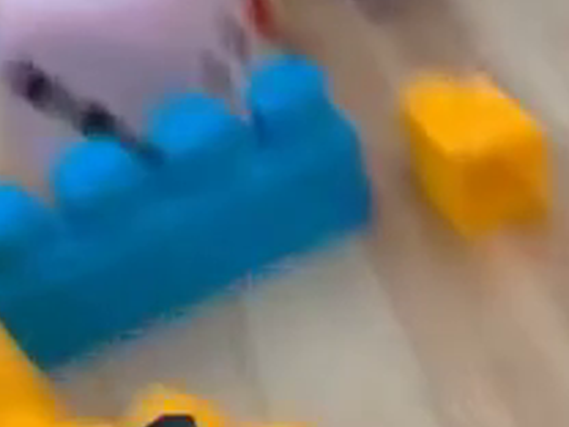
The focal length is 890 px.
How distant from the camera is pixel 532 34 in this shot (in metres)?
0.38

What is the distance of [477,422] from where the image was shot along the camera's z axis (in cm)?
23.2

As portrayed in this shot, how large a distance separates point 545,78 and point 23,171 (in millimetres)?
215

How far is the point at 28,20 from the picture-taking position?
30.4 cm

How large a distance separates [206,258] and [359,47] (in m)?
0.15

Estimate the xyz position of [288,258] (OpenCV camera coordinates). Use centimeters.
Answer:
(0.2, 1.6, 29.7)

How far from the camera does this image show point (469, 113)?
29.2cm

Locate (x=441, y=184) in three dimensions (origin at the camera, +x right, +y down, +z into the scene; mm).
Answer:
(52, -9, 295)

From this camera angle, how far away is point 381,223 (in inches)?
12.01

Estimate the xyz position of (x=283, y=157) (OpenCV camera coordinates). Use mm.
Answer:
(0, -17, 282)

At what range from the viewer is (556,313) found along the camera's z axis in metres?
0.26

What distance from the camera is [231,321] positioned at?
283mm

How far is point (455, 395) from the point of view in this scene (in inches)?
9.49

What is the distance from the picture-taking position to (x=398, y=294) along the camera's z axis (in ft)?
0.91

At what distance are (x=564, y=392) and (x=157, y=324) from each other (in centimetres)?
12.9

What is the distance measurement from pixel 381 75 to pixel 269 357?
0.16m

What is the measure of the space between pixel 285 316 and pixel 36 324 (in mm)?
75
